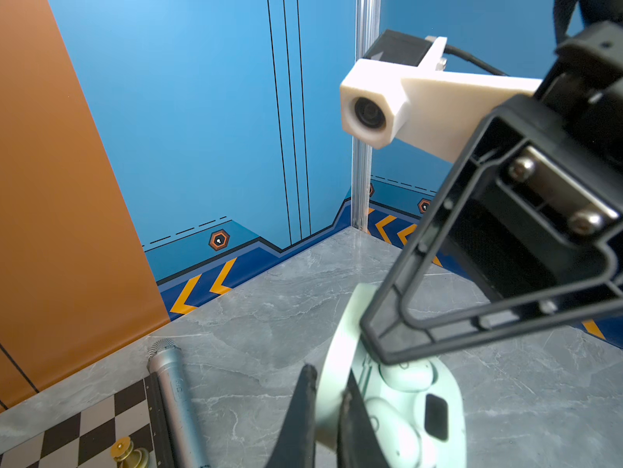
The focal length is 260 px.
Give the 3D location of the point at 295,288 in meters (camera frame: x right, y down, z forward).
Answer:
(-0.035, 0.115, 0.608)

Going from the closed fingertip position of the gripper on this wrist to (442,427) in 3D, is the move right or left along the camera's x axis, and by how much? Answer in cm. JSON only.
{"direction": "right", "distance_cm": 4.2}

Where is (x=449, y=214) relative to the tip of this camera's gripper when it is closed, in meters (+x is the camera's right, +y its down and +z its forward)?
(0.041, -0.055, -0.010)

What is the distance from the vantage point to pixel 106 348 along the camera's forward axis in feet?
1.673

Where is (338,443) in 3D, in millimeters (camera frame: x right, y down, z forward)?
(7, 50, 68)

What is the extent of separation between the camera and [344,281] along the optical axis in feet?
2.018

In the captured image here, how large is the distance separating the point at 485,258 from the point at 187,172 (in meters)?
0.512

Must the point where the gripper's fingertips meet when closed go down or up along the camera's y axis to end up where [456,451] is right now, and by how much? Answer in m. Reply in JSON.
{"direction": "down", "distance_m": 0.020}

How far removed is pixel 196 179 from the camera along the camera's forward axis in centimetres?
51.9

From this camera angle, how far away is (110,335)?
50.8 centimetres

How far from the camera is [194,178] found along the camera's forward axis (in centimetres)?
51.5

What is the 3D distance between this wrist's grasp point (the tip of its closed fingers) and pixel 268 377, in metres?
0.381

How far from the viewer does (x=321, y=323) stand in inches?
20.38

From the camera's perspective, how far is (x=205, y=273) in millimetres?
594

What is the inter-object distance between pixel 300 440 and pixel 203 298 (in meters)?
0.604

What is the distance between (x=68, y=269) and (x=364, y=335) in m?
0.532

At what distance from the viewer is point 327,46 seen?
1.998 ft

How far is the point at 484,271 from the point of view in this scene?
0.111 meters

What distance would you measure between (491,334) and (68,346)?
0.627 m

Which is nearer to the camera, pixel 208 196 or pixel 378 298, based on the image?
pixel 378 298

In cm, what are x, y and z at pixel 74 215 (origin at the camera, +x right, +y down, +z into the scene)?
(-35.7, -2.7, 41.7)

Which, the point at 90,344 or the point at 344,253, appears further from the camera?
the point at 344,253

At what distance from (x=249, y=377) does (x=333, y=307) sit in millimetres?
200

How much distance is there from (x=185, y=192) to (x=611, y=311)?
55.7cm

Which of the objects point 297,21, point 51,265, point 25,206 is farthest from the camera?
point 297,21

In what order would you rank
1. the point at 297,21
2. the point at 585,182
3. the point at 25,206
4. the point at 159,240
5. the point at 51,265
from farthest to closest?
the point at 297,21, the point at 159,240, the point at 51,265, the point at 25,206, the point at 585,182

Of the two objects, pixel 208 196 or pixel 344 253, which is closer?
pixel 208 196
